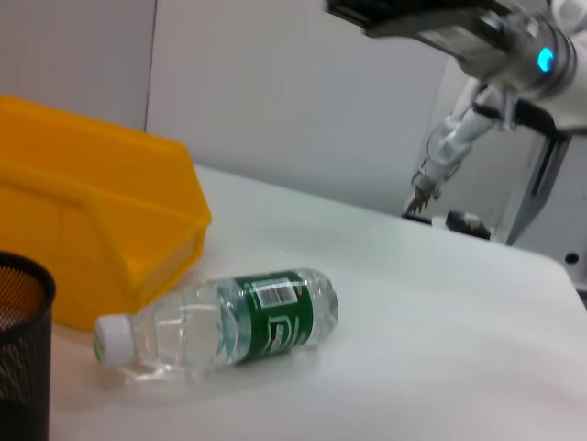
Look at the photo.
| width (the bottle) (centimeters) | 5.9 |
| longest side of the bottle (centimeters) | 17.9 |
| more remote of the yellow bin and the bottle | yellow bin |
